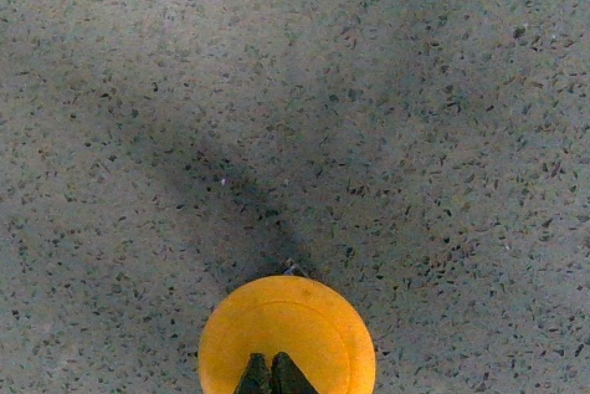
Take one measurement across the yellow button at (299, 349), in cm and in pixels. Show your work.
True span ≈ 3.8 cm
Edges: (200, 341), (375, 356)
Span in pixels = sqrt((375 - 200)^2 + (356 - 341)^2) = 176 px
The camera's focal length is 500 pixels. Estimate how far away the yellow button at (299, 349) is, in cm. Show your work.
Distance from the camera = focal length * true span / span in pixels = 500 * 3.8 / 176 = 10.8 cm
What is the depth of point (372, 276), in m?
0.154
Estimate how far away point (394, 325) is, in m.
0.153
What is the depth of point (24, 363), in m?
0.172
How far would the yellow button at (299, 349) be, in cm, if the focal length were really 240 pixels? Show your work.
Distance from the camera = focal length * true span / span in pixels = 240 * 3.8 / 176 = 5.2 cm
